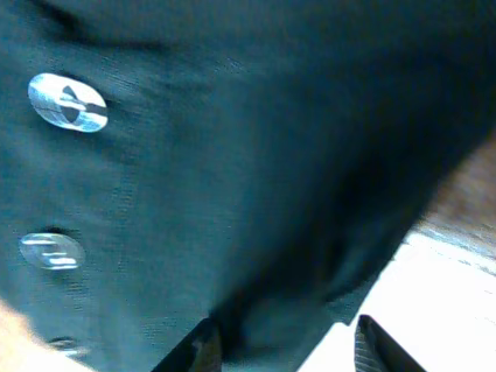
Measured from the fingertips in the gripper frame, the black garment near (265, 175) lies 0.6 cm to the left, 3.0 cm up and 4.4 cm forward.
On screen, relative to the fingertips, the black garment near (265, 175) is higher.
